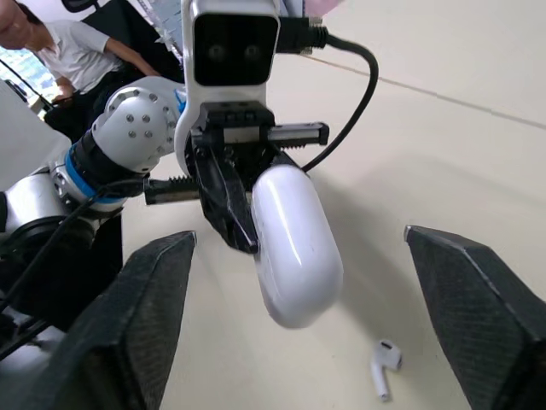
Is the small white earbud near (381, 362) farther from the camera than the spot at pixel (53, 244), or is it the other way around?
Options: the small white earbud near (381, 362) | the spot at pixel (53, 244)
the spot at pixel (53, 244)
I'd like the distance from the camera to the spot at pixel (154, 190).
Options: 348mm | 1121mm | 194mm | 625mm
194mm
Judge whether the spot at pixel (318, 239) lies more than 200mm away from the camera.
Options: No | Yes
No
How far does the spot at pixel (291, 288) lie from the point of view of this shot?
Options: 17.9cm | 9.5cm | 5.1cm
9.5cm
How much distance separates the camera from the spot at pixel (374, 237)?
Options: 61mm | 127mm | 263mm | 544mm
263mm
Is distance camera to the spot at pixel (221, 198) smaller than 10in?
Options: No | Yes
Yes
